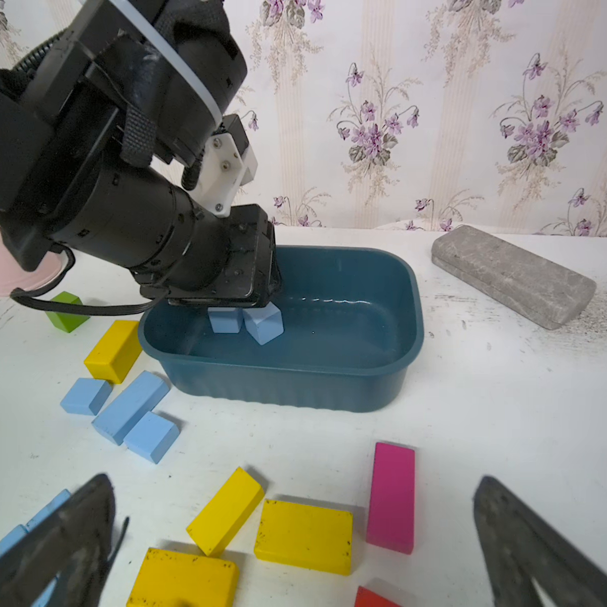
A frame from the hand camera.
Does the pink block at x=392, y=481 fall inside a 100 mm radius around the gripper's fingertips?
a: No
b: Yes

a: No

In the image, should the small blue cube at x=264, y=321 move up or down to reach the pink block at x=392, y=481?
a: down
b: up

a: down

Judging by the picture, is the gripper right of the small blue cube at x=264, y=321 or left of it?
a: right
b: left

a: right

